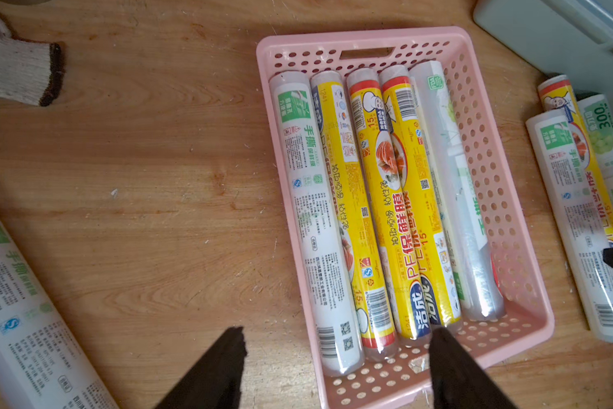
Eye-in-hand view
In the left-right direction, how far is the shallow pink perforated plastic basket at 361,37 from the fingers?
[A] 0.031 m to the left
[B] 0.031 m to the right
[B] 0.031 m to the right
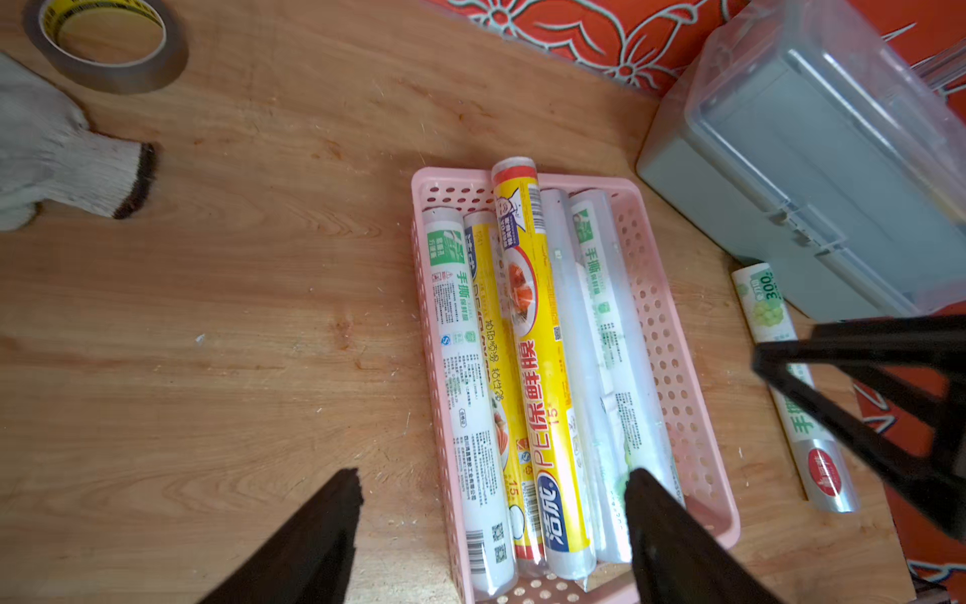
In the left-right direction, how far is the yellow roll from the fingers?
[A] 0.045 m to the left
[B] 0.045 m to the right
[B] 0.045 m to the right
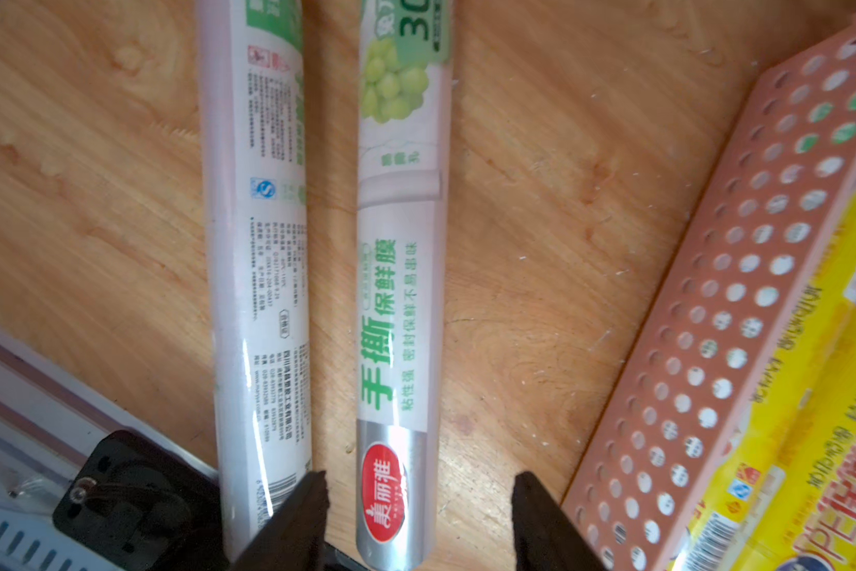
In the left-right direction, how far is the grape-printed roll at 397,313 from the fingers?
0.008 m to the left
